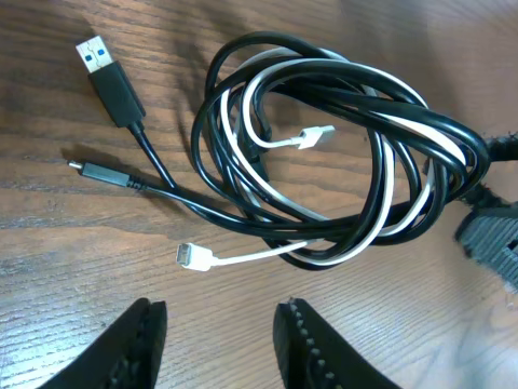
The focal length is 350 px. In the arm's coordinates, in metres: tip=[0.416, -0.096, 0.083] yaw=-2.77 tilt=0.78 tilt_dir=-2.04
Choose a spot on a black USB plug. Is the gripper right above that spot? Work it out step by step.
Black USB plug: pixel (108, 65)
Spot straight below the gripper: (107, 268)
Error right in the picture: about -0.007 m
Error up in the picture: about 0.092 m
Picture right, in the arm's axes = (cos(yaw), sin(yaw)) = (cos(-2.77), sin(-2.77)) = (-0.932, -0.363)
Picture up, in the arm's axes = (-sin(yaw), cos(yaw)) = (0.363, -0.932)
Move = error right * picture right + error up * picture up = -0.007 * (-0.932, -0.363) + 0.092 * (0.363, -0.932) = (0.040, -0.083) m
Goal = tip + move = (0.416, -0.096) + (0.040, -0.083) = (0.456, -0.179) m
Distance to move = sqrt(0.040^2 + (-0.083)^2) = 0.092 m
Lined up (within 0.02 m)? 0.092 >= 0.02, so no
